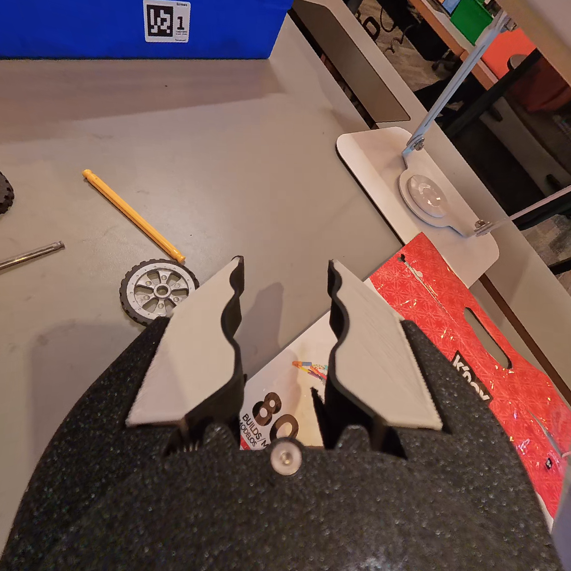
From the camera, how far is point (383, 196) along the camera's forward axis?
299 mm

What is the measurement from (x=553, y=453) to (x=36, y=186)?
465 millimetres

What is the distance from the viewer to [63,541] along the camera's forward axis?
4.3 cm

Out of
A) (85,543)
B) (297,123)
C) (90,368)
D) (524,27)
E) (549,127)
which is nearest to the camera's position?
(85,543)

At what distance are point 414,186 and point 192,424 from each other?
0.347 metres

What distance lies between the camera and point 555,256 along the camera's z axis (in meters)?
2.319

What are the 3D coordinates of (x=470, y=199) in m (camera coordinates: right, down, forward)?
(0.268, -0.124, 0.380)

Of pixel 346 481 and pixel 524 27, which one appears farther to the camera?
pixel 524 27

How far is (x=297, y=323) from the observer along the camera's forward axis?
0.654ft

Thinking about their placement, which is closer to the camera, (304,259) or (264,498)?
(264,498)

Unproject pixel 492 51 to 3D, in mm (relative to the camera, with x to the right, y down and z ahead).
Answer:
(920, -1039, 1177)

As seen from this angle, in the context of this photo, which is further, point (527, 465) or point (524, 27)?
point (527, 465)

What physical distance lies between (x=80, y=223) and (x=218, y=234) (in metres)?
0.086

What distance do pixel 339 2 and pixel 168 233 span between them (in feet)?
1.940

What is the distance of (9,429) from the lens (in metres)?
0.122

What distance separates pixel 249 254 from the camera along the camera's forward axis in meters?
0.208

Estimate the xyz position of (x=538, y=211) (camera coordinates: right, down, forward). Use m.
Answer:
(0.961, -0.280, 0.996)

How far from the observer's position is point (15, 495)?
0.375 ft

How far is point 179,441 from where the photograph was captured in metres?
0.060

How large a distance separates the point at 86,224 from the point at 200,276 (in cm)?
7.6

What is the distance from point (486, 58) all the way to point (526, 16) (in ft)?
4.930

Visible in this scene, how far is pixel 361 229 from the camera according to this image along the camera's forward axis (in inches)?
10.57

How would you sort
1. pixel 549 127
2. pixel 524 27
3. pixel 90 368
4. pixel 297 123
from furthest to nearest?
pixel 549 127 → pixel 297 123 → pixel 524 27 → pixel 90 368
